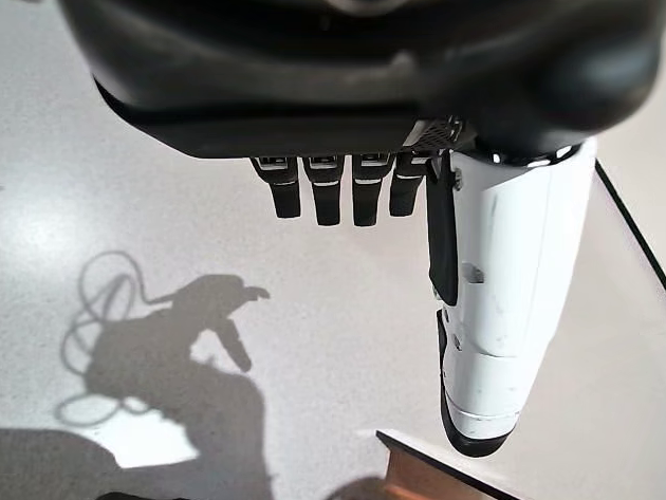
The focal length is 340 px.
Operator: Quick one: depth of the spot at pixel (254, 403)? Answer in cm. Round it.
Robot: The camera is separated from the spot at pixel (254, 403) by 52 centimeters.
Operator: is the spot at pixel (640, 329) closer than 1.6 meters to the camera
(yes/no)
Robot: yes
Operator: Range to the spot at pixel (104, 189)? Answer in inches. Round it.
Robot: The camera is separated from the spot at pixel (104, 189) by 22 inches.
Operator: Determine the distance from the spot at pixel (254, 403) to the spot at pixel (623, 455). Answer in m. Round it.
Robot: Going straight from the spot at pixel (254, 403) to the spot at pixel (623, 455) covers 0.88 meters.
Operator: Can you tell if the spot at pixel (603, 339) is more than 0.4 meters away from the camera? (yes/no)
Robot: yes
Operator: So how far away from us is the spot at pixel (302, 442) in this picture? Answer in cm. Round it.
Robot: The spot at pixel (302, 442) sits 53 centimeters from the camera.
